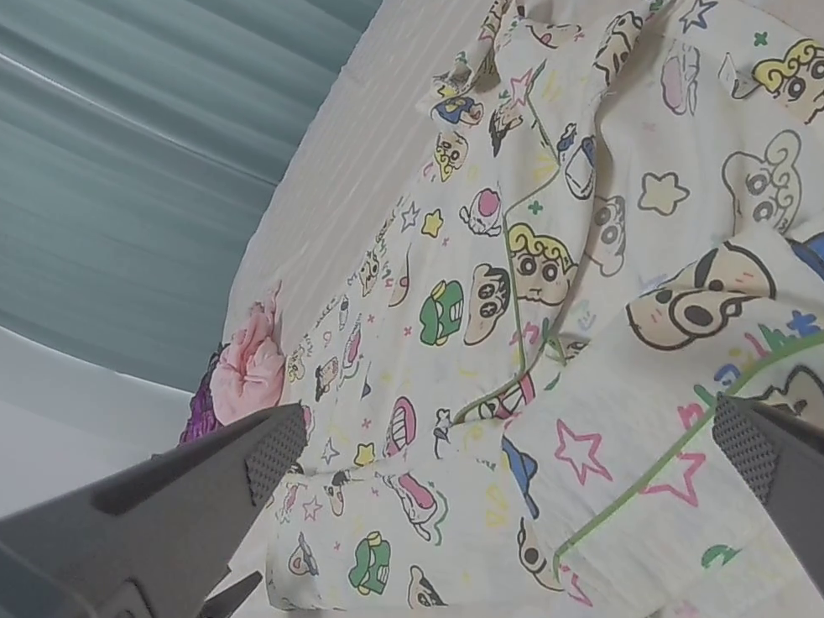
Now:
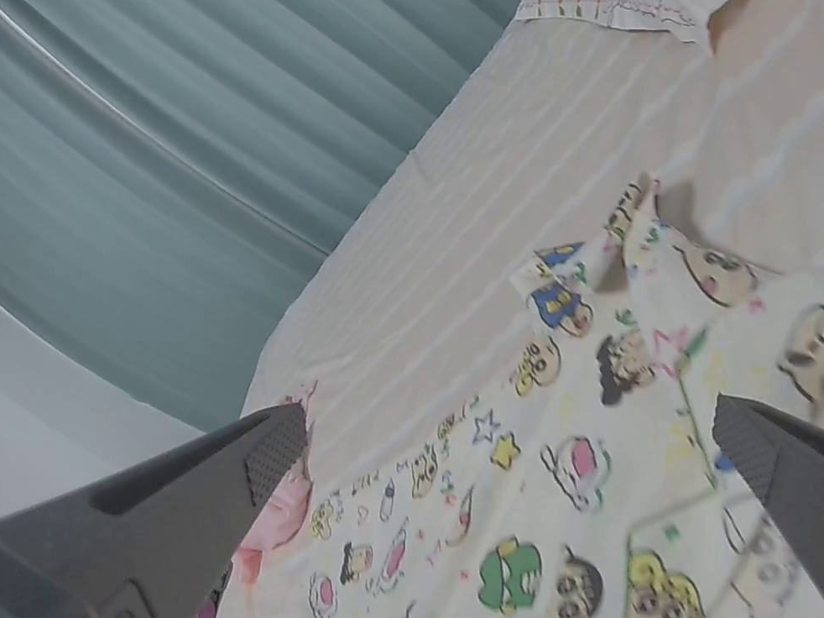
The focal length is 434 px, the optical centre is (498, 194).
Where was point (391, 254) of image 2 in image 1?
[332, 152]
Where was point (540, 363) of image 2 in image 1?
[454, 153]
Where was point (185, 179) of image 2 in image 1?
[129, 136]
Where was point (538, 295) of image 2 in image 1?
[439, 106]
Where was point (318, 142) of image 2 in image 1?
[252, 76]
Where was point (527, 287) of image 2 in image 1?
[430, 105]
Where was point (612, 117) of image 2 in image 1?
out of view
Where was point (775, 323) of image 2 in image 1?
[591, 43]
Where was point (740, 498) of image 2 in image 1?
[577, 173]
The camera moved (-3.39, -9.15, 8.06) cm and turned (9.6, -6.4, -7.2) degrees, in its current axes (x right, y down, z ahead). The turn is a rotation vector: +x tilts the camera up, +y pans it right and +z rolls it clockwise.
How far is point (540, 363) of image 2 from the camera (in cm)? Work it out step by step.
Match in image 1: (454, 153)
Lens distortion: small
With the camera's turn undone = (454, 153) rotated by (-9.6, 6.4, 7.2) degrees = (504, 224)
Parallax in y = 224 - 363 = -139 px
Pixels from centre = 224 - 194 = 30 px
Depth = (focal length * move down - pixels from centre * move ahead) / parallax = (434 * (-9.15) - 30 * 8.06) / (-139) = (-3971.1 - 241.8) / (-139) = -4212.9 / (-139) = 30.3 cm
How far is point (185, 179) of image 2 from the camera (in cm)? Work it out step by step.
Match in image 1: (129, 136)
Lens distortion: too large to triangulate
Depth: about 149.9 cm
